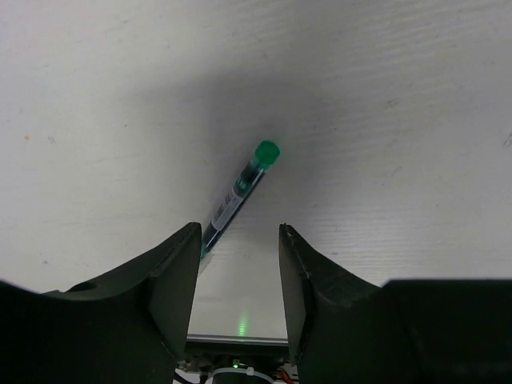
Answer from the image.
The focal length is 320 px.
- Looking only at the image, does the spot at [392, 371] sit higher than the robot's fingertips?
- No.
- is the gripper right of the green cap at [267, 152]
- no
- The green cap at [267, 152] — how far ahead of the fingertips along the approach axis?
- Roughly 18 mm.
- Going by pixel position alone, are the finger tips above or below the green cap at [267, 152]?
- Below.
